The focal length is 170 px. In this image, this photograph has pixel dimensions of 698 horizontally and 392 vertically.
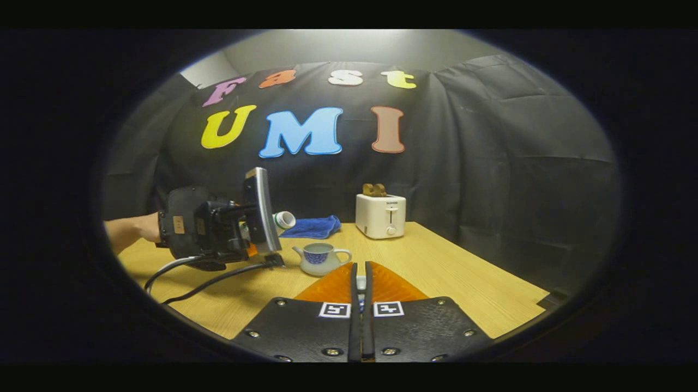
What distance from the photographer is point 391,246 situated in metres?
0.48

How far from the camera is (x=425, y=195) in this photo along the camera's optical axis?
67.8 centimetres

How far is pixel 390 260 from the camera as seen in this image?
1.282 feet

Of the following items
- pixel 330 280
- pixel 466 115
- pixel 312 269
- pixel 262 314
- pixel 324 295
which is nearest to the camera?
pixel 262 314

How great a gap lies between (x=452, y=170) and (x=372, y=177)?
0.35 m

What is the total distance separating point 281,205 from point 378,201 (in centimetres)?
43.3

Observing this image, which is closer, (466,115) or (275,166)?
(466,115)

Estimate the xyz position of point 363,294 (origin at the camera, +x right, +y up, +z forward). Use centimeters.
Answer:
(0.9, -5.9, 8.8)

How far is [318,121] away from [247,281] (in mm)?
715

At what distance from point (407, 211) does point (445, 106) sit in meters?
0.62

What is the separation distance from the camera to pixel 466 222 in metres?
0.51

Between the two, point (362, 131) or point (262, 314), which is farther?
point (362, 131)

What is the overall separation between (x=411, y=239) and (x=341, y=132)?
567mm

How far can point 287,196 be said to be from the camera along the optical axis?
2.257 ft

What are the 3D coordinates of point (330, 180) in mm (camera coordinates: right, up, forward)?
(-79, 137, 688)

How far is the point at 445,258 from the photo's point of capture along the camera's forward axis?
36.8 centimetres

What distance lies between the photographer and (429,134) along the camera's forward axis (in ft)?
1.99

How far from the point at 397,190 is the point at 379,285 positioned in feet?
2.20

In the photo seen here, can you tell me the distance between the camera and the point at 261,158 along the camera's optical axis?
0.64 metres

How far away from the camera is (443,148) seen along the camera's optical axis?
561 mm

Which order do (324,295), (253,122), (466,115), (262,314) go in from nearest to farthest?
(262,314), (324,295), (466,115), (253,122)

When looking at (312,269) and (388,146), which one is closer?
(312,269)

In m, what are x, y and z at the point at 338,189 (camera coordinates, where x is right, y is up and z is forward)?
(-0.045, 0.096, 0.699)
